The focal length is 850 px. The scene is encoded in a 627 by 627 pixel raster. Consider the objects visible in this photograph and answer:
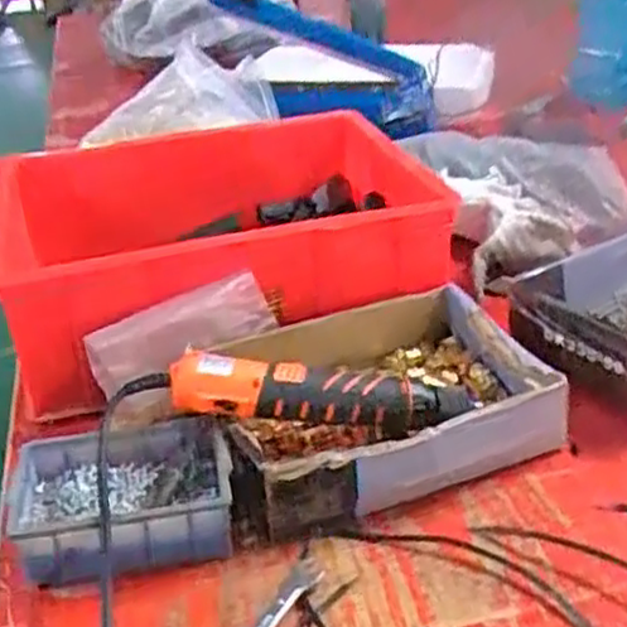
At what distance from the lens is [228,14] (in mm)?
1446

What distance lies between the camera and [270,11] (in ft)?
4.786

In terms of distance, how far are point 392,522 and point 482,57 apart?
1.028 meters

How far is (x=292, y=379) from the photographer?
24.71 inches

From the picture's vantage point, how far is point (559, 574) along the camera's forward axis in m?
0.555

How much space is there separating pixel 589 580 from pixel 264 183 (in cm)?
60.2

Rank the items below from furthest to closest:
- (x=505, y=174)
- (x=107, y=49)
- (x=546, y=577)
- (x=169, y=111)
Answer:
(x=107, y=49), (x=169, y=111), (x=505, y=174), (x=546, y=577)

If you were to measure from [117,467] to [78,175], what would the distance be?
44.2cm

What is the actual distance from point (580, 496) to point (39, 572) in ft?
1.250

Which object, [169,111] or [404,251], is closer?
[404,251]

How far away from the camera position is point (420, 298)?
0.764m

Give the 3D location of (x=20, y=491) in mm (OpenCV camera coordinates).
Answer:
(-207, 126, 601)

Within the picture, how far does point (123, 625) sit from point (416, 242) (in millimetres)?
386

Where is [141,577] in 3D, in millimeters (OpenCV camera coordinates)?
(-114, 175, 569)

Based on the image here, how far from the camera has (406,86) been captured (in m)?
1.295

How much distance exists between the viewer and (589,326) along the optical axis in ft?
2.262

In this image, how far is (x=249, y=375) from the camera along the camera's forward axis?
61.4cm

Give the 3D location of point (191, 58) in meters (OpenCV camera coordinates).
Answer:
(-0.164, -0.342, 1.125)

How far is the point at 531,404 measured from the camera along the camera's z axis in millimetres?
605

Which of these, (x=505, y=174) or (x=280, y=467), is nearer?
(x=280, y=467)

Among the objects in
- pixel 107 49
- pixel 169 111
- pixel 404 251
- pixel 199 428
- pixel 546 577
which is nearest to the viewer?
pixel 546 577

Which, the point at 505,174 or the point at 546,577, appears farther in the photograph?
the point at 505,174

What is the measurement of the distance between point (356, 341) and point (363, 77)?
2.375ft
